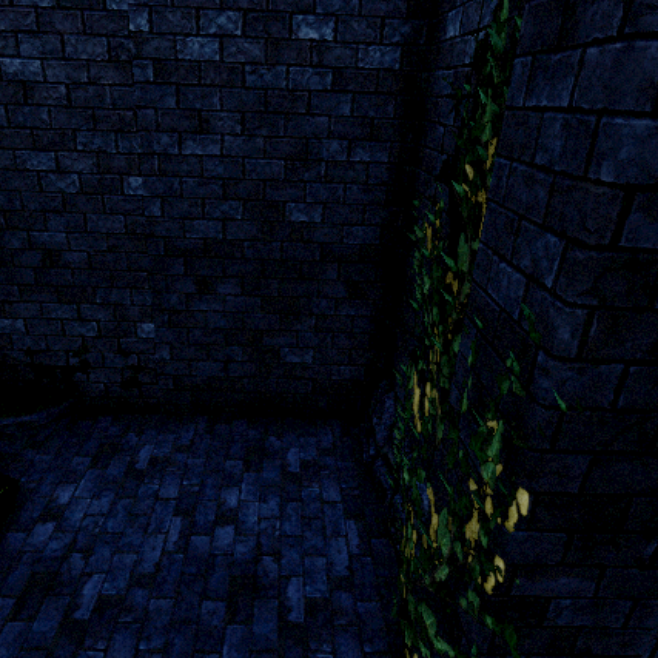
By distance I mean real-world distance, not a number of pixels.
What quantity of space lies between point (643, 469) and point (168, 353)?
4374 mm

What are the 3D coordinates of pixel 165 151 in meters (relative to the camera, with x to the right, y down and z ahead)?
(-1.49, -1.61, 4.30)

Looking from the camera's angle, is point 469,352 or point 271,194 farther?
point 271,194

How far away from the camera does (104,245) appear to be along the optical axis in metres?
4.63

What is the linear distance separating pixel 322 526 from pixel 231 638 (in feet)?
3.87

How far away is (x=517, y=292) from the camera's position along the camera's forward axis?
1920 mm

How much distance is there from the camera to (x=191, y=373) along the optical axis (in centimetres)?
533

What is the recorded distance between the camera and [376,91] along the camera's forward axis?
4246 millimetres

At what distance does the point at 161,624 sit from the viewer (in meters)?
3.44

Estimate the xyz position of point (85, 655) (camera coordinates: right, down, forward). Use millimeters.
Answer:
(-1596, 2117, 3209)

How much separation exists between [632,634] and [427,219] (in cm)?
288

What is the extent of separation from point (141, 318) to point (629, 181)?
14.9ft

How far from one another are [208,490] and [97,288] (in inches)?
89.4

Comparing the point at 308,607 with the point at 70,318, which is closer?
the point at 308,607

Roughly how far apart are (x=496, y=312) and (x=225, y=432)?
3930mm

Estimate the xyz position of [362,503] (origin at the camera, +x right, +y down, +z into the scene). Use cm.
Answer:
(29, 158, 463)

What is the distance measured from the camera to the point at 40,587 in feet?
11.7

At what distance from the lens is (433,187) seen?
3921 mm

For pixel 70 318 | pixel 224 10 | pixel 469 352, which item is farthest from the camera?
pixel 70 318

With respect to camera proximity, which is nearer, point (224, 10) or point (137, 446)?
point (224, 10)

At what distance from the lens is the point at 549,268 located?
1.70 meters

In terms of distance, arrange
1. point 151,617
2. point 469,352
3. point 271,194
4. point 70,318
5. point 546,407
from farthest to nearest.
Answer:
point 70,318, point 271,194, point 151,617, point 469,352, point 546,407

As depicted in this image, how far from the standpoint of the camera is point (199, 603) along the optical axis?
11.8 ft
